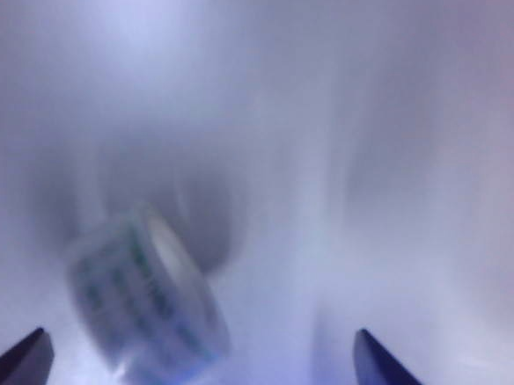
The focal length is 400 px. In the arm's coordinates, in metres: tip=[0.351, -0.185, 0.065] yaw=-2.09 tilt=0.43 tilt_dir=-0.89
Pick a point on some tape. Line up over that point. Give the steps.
Tape: at (145, 293)
Going straight down, the gripper lands at: (200, 332)
Offset right in the image: about -0.013 m
Offset up in the image: about 0.011 m
Image right, in the arm's axes = (cos(yaw), sin(yaw)) = (cos(-2.09), sin(-2.09)) = (-0.496, -0.868)
Image up, in the arm's axes = (-sin(yaw), cos(yaw)) = (0.868, -0.496)
Move = offset right * image right + offset up * image up = -0.013 * (-0.496, -0.868) + 0.011 * (0.868, -0.496) = (0.016, 0.006) m
New position = tip + move = (0.351, -0.185) + (0.016, 0.006) = (0.367, -0.179) m
Length of the move = sqrt(0.016^2 + 0.006^2) = 0.017 m
Already lined up (within 0.02 m)? 0.017 < 0.02, so yes
